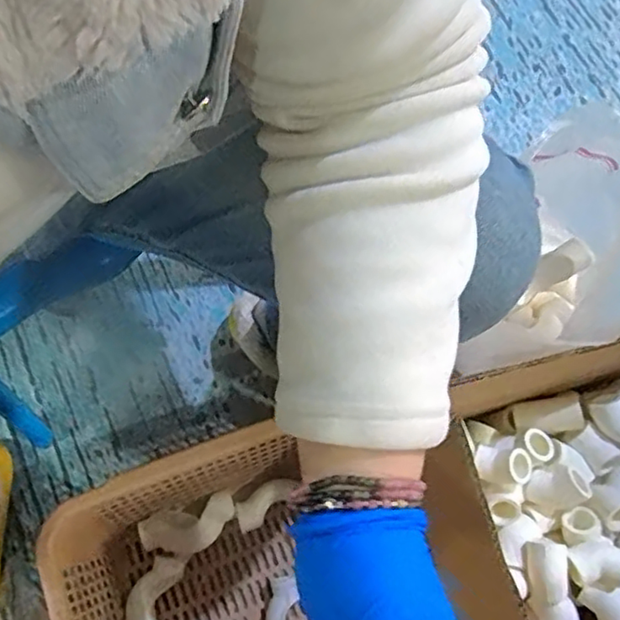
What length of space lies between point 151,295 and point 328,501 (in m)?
0.587

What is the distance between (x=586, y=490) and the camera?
1.959 ft

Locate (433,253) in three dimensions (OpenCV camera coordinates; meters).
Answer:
(0.054, -0.025, 0.278)

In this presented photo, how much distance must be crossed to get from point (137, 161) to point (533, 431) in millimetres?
517

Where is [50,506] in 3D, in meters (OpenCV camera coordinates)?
(-0.301, 0.227, 0.695)

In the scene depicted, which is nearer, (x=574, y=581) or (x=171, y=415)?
(x=574, y=581)

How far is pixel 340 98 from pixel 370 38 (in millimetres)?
31

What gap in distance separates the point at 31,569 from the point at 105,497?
7.06 inches

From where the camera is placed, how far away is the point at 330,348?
10.72 inches

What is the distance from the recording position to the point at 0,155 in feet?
0.731

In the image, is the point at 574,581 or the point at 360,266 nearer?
the point at 360,266

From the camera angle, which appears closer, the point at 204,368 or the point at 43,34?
the point at 43,34

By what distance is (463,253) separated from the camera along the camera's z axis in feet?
0.947

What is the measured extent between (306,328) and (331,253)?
0.036 metres

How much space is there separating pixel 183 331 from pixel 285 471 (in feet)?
0.717

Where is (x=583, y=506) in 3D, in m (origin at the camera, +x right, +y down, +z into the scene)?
(0.266, 0.191, 0.607)

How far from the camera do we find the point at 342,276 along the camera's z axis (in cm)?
27.2

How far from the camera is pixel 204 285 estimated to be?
79.6 centimetres

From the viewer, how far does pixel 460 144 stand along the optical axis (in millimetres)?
277

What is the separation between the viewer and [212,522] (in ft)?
2.199

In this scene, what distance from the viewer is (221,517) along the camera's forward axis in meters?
0.672

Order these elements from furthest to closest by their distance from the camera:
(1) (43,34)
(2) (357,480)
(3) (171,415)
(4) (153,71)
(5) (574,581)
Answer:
(3) (171,415) > (5) (574,581) > (2) (357,480) > (4) (153,71) > (1) (43,34)

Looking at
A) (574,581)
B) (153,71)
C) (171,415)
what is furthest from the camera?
(171,415)
